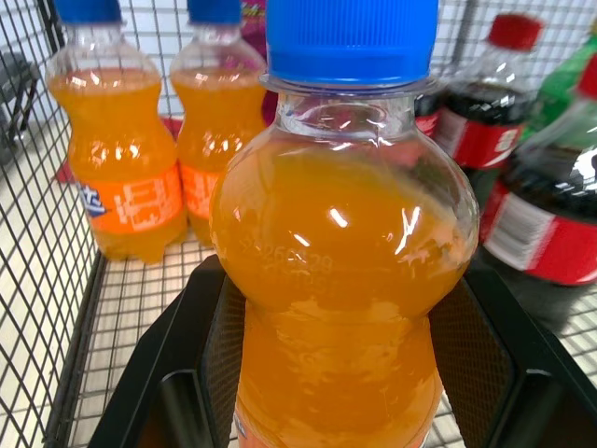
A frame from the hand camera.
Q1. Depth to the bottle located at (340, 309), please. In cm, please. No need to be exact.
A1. 7 cm, roughly.

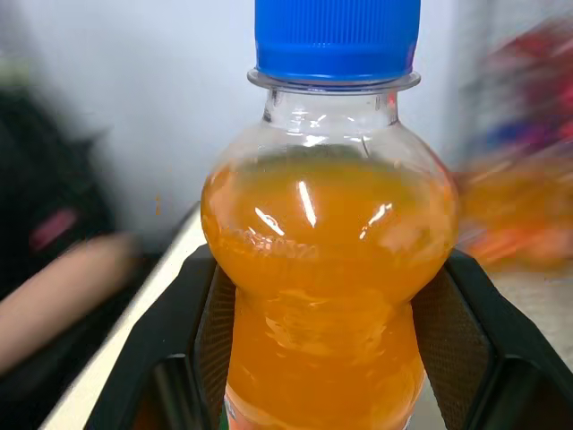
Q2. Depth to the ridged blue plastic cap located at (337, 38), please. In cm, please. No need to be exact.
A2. 6 cm, roughly.

